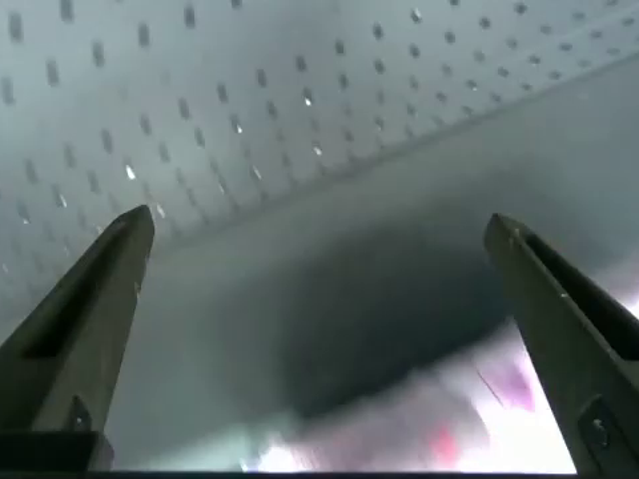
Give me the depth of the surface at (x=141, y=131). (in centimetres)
The camera is 25.9 centimetres from the surface at (x=141, y=131).

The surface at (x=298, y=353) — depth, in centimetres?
Approximately 28.7 centimetres.

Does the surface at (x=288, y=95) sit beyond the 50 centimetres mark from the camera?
No.

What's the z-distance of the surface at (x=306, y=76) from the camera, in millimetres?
Somewhere near 273 millimetres.

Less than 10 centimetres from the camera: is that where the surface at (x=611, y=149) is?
No.

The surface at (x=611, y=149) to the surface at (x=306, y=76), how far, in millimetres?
Best guess: 223 millimetres.

